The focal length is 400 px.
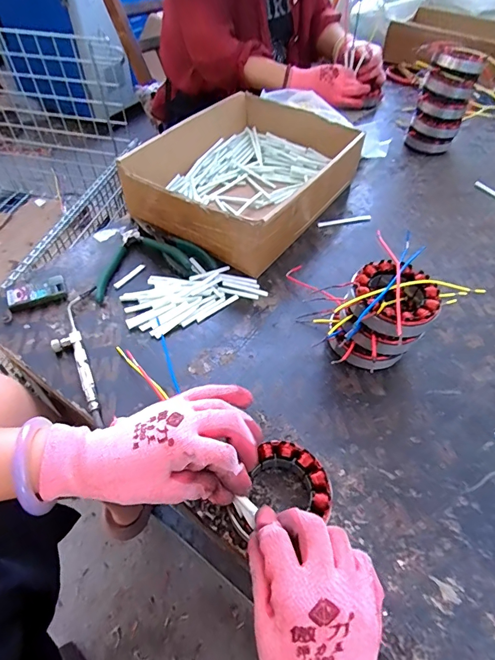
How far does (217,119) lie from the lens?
2.181 feet

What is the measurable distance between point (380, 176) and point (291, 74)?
322 millimetres

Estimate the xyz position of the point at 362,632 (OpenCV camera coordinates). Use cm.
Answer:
(7.0, 18.3, 23.9)

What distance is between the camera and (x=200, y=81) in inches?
38.07

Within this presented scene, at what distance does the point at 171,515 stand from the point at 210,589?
195mm

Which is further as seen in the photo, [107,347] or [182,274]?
[182,274]

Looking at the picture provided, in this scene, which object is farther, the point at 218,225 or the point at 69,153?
the point at 69,153

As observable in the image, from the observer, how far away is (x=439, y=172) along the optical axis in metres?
0.732

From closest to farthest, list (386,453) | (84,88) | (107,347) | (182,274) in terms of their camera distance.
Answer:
(386,453), (107,347), (182,274), (84,88)

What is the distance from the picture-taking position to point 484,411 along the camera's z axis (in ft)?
1.369

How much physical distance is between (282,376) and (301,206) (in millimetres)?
239

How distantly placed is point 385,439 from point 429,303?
14.1 cm

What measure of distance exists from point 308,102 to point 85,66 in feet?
2.362

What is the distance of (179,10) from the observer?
882 millimetres

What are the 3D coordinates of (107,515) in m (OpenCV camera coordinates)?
(-0.239, 0.317, 0.678)

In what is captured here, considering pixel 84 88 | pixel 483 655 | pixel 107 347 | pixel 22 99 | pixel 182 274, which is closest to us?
pixel 483 655

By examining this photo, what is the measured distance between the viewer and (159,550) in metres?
0.827

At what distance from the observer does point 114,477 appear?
282mm

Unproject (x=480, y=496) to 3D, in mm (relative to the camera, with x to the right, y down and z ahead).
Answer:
(214, 153, 364)

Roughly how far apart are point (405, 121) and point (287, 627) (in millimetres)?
833

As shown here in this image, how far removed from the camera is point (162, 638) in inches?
29.04

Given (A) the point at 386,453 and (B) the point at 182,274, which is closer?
(A) the point at 386,453

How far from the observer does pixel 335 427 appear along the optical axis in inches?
15.88
